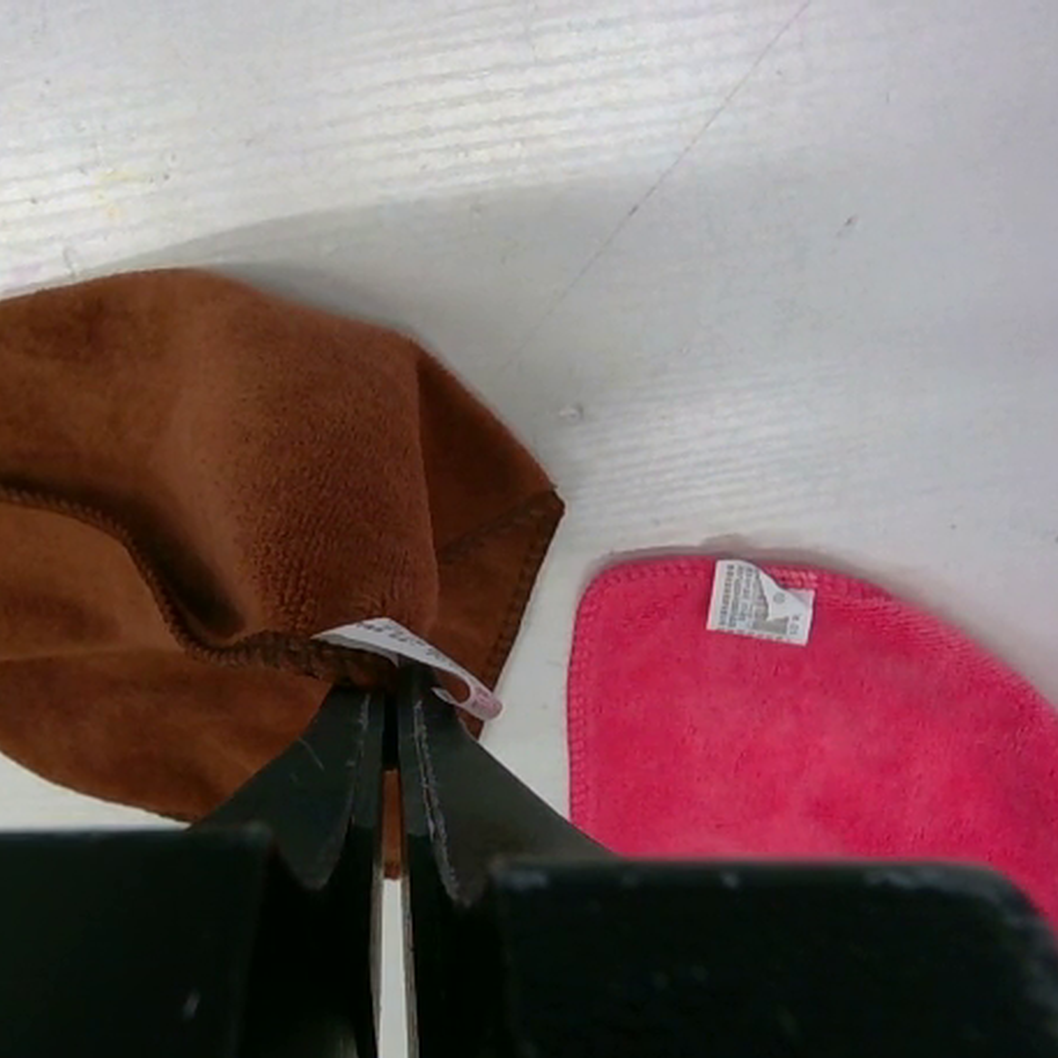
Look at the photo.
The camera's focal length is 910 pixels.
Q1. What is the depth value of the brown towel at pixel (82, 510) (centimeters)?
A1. Close to 23.5 cm.

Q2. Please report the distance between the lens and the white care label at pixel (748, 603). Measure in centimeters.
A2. 23.3 cm from the camera.

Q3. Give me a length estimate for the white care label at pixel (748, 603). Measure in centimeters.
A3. Around 2.4 cm, longest side.

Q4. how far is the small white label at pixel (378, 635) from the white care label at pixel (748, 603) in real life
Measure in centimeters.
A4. Approximately 13.2 cm.

